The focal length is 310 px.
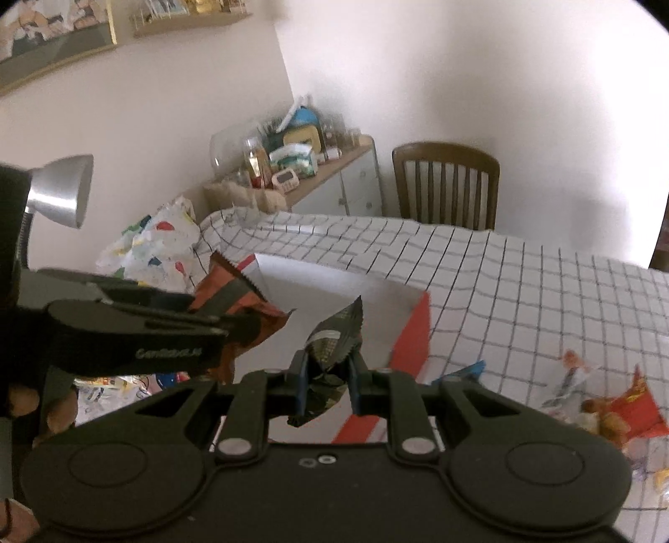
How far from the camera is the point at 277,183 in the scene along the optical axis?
0.86 metres

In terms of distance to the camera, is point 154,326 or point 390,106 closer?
point 154,326

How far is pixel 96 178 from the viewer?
25.11 inches

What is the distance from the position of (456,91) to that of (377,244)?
769mm

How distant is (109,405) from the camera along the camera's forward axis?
397 mm

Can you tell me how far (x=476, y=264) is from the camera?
495 mm

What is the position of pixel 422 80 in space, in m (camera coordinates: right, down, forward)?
(0.348, -0.746, 0.927)

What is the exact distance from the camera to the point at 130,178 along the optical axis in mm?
726

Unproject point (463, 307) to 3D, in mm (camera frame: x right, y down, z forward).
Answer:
(201, 35, 428)

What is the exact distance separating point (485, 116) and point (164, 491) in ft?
4.01

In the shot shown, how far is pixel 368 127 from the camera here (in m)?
1.16

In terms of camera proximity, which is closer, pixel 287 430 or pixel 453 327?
pixel 287 430

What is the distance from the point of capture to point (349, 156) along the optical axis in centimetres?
109.5

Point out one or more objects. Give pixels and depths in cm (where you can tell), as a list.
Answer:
- dark snack bag (332, 347)
- desk (522, 284): 43.3 cm

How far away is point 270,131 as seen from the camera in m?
1.09

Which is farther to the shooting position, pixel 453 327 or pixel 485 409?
pixel 453 327

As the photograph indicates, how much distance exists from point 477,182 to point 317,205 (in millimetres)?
590

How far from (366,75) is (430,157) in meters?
0.41
